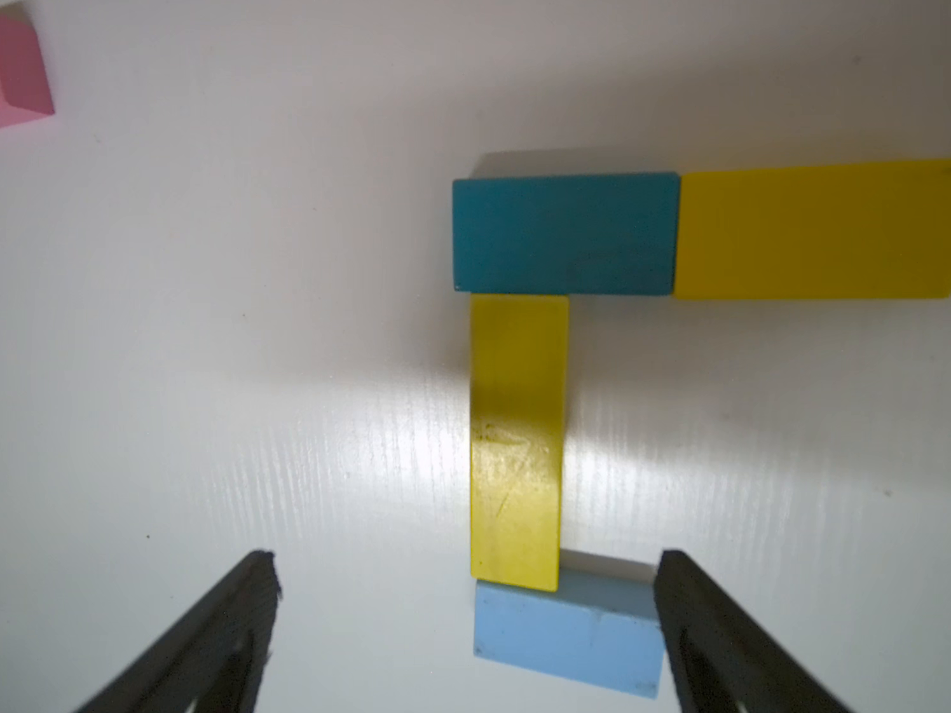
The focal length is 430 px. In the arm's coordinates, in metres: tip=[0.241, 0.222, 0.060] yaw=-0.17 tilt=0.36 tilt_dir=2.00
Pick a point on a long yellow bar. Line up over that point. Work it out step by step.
Long yellow bar: at (515, 440)
Where the gripper would land: (488, 487)
Gap right in the image ≈ 0.008 m
Gap up in the image ≈ 0.016 m
Image right, in the arm's axes = (cos(yaw), sin(yaw)) = (cos(-0.17), sin(-0.17)) = (0.986, -0.169)
Image up, in the arm's axes = (-sin(yaw), cos(yaw)) = (0.169, 0.986)
Move = gap right × image right + gap up × image up = 0.008 × (0.986, -0.169) + 0.016 × (0.169, 0.986) = (0.011, 0.014) m
New position = tip + move = (0.241, 0.222) + (0.011, 0.014) = (0.252, 0.236) m
Distance to move = √(0.011² + 0.014²) = 0.018 m
Already lined up (within 0.02 m)? 0.018 < 0.02, so yes
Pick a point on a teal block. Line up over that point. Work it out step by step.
Teal block: at (564, 236)
Where the gripper would land: (488, 487)
Gap right in the image ≈ 0.020 m
Gap up in the image ≈ 0.073 m
Image right, in the arm's axes = (cos(yaw), sin(yaw)) = (cos(-0.17), sin(-0.17)) = (0.986, -0.169)
Image up, in the arm's axes = (-sin(yaw), cos(yaw)) = (0.169, 0.986)
Move = gap right × image right + gap up × image up = 0.020 × (0.986, -0.169) + 0.073 × (0.169, 0.986) = (0.032, 0.069) m
New position = tip + move = (0.241, 0.222) + (0.032, 0.069) = (0.273, 0.291) m
Distance to move = √(0.032² + 0.069²) = 0.076 m
Already lined up (within 0.02 m)? 0.076 ≥ 0.02, so no
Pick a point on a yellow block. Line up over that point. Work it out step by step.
Yellow block: at (822, 229)
Where the gripper would land: (488, 487)
Gap right in the image ≈ 0.082 m
Gap up in the image ≈ 0.075 m
Image right, in the arm's axes = (cos(yaw), sin(yaw)) = (cos(-0.17), sin(-0.17)) = (0.986, -0.169)
Image up, in the arm's axes = (-sin(yaw), cos(yaw)) = (0.169, 0.986)
Move = gap right × image right + gap up × image up = 0.082 × (0.986, -0.169) + 0.075 × (0.169, 0.986) = (0.094, 0.060) m
New position = tip + move = (0.241, 0.222) + (0.094, 0.060) = (0.335, 0.282) m
Distance to move = √(0.094² + 0.060²) = 0.112 m
Already lined up (within 0.02 m)? 0.112 ≥ 0.02, so no
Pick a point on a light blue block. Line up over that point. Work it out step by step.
Light blue block: at (568, 631)
Where the gripper would land: (488, 487)
Gap right in the image ≈ 0.028 m
Gap up in the image ≈ -0.045 m
Image right, in the arm's axes = (cos(yaw), sin(yaw)) = (cos(-0.17), sin(-0.17)) = (0.986, -0.169)
Image up, in the arm's axes = (-sin(yaw), cos(yaw)) = (0.169, 0.986)
Move = gap right × image right + gap up × image up = 0.028 × (0.986, -0.169) + (-0.045) × (0.169, 0.986) = (0.020, -0.049) m
New position = tip + move = (0.241, 0.222) + (0.020, -0.049) = (0.261, 0.173) m
Distance to move = √(0.020² + (-0.049)²) = 0.053 m
Already lined up (within 0.02 m)? 0.053 ≥ 0.02, so no
